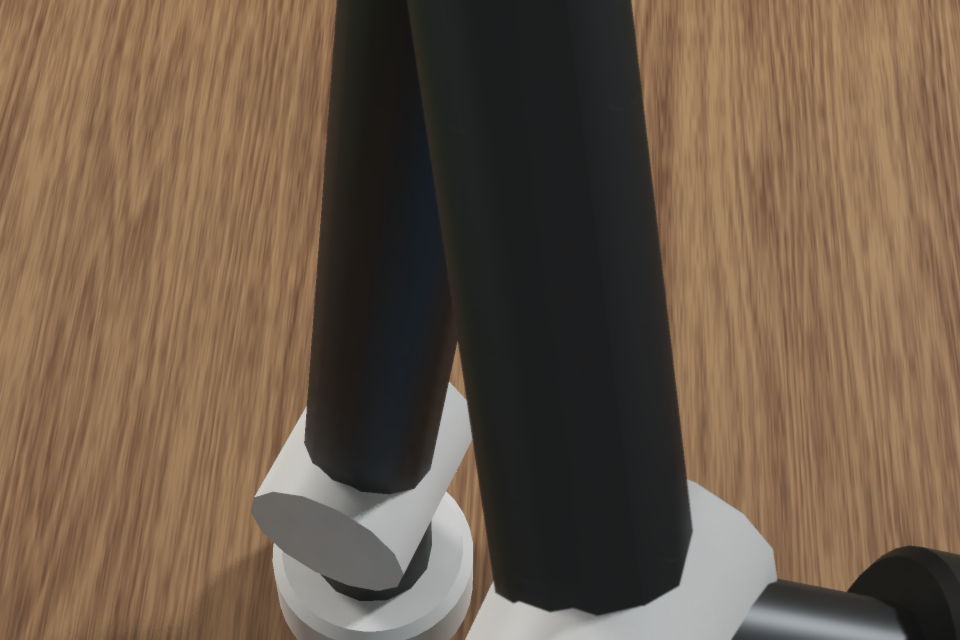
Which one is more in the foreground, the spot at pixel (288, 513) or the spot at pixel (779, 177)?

the spot at pixel (288, 513)

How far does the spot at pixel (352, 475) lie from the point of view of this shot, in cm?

around 61.3 centimetres

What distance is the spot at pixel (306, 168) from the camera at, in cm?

around 85.6 centimetres

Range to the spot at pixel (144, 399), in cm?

around 78.6 centimetres

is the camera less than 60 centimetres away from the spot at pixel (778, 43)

no

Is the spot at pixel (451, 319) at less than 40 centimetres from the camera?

no

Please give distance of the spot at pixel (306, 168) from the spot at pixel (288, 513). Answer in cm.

around 26.2 centimetres

